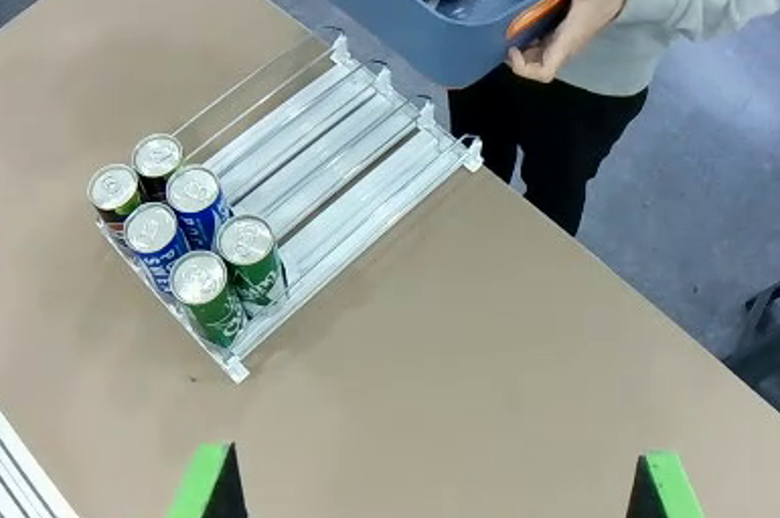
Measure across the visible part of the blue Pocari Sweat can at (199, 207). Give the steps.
True span: about 4.5 cm
Endpoints: (178, 219), (221, 196)
Apparent span = sqrt((221 - 178)^2 + (219 - 196)^2) = 49 px
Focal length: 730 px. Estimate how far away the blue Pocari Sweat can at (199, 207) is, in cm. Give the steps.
Depth = focal length * true span / apparent span = 730 * 4.5 / 49 = 67.0 cm
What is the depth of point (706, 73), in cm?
210.6
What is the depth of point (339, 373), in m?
0.735
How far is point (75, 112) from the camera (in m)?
0.854
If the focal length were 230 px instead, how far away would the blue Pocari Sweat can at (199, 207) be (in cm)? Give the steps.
Depth = focal length * true span / apparent span = 230 * 4.5 / 49 = 21.1 cm
